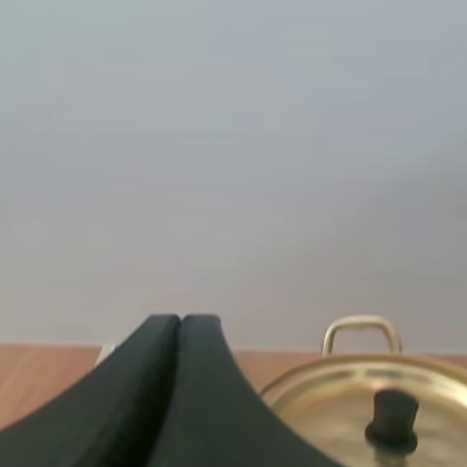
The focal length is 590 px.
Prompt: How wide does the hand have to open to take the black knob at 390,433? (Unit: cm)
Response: 2.0 cm.

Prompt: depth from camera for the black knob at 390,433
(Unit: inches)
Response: 11.8 in.

